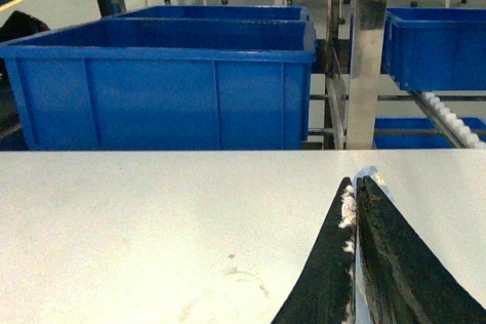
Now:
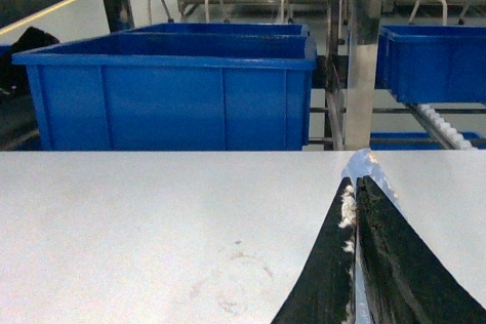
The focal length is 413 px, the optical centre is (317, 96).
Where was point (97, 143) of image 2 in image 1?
[84, 140]
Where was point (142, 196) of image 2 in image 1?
[129, 202]
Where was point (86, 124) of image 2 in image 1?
[71, 120]
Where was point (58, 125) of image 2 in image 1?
[42, 121]
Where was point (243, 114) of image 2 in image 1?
[238, 109]
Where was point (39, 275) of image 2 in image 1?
[15, 296]
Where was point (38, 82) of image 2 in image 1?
[18, 76]
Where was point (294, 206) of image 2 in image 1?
[293, 214]
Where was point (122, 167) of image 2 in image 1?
[109, 169]
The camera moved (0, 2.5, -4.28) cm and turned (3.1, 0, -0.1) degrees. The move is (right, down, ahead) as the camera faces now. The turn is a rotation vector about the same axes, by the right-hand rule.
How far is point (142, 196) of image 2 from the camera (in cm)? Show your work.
In image 1: (129, 202)
Lens distortion: small
Corrected for the turn = (129, 202) rotated by (-3.1, 0, 0.1) degrees = (126, 226)
Parallax in y = 226 - 196 = 30 px
Pixels from centre = 226 - 96 = 130 px
Depth = (focal length × move down - pixels from centre × move ahead) / parallax = (413 × 2.5 - 130 × (-4.28)) / 30 = (1032.5 - (-556.4)) / 30 = 1588.9 / 30 = 53.0 cm
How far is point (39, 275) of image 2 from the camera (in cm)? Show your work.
In image 1: (15, 296)
Lens distortion: small
Corrected for the turn = (15, 296) rotated by (-3.1, 0, 0.1) degrees = (6, 324)
Parallax in y = 324 - 275 = 49 px
Pixels from centre = 324 - 96 = 228 px
Depth = (focal length × move down - pixels from centre × move ahead) / parallax = (413 × 2.5 - 228 × (-4.28)) / 49 = (1032.5 - (-975.84)) / 49 = 2008.34 / 49 = 41.0 cm
